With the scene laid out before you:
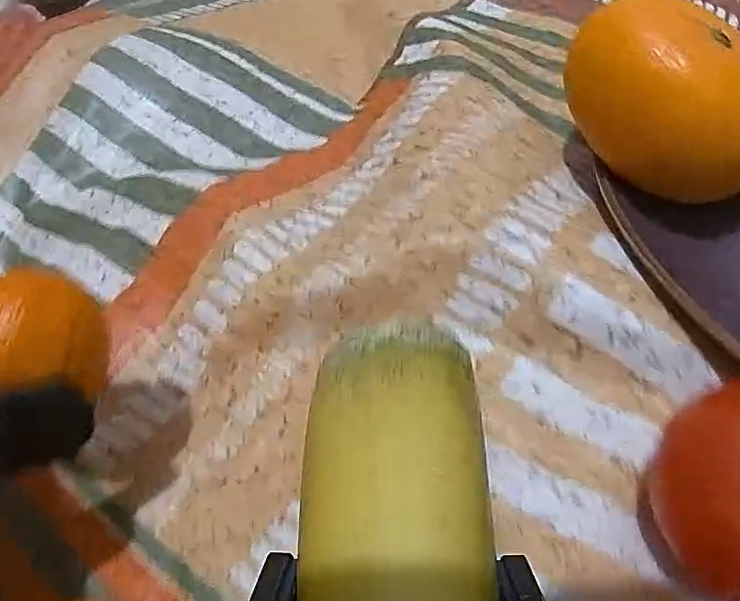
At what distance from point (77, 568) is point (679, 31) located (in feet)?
0.696

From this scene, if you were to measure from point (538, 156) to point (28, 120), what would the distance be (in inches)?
8.66

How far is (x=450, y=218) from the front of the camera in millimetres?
161

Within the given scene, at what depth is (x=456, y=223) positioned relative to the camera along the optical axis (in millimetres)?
160

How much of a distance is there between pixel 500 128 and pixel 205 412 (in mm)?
126

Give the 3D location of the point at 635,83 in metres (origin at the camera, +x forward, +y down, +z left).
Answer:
(0.143, -0.061, -0.068)

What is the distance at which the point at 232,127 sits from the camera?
237mm

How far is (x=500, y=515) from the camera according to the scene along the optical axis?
121mm

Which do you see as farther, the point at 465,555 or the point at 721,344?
the point at 721,344

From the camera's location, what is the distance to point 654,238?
0.509 feet

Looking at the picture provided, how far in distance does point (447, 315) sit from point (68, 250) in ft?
0.473

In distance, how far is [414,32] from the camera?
25.1 centimetres

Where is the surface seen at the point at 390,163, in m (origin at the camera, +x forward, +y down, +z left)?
(0.191, -0.044, -0.006)

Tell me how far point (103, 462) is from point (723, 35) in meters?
0.210

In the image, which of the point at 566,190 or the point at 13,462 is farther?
the point at 566,190

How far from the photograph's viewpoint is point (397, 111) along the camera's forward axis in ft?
0.708

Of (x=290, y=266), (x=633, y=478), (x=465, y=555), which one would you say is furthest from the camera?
(x=290, y=266)

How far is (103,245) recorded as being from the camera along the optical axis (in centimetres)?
20.1

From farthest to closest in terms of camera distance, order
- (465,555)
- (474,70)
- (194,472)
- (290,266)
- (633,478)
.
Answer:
1. (474,70)
2. (290,266)
3. (194,472)
4. (633,478)
5. (465,555)

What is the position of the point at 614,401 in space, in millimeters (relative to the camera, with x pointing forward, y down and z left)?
(137, 23, -59)

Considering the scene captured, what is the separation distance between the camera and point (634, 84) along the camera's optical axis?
14.3 centimetres

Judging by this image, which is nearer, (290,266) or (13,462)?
(13,462)

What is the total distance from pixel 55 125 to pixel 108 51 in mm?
42
